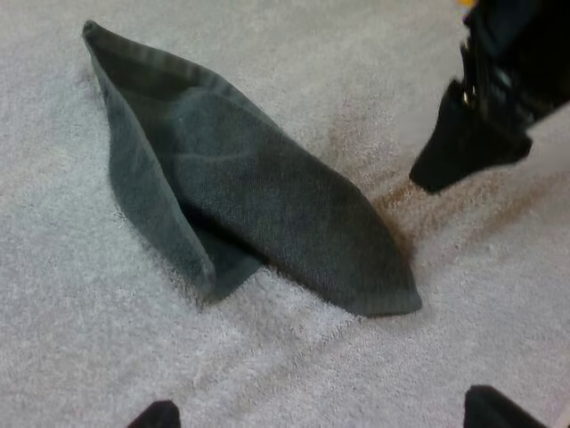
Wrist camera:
Tell me the distance between the camera and the towel located at x=241, y=187. Use inches. Leave out the unit.
14.1
How far is the spot at pixel x=375, y=147 from where the picture was taken in inches? Leave out the unit.
15.4
Report the depth value at the spot at pixel x=159, y=358. Use inches. Leave out the unit.
11.5
Taking depth into account, what's the distance between the towel located at x=241, y=187 and the spot at pixel x=235, y=382 in inches? Leave out the unit.
5.0
Based on this photo, what's the distance between the spot at pixel x=286, y=242 and the spot at pixel x=375, y=147 in inches? Leave out the unit.
4.1
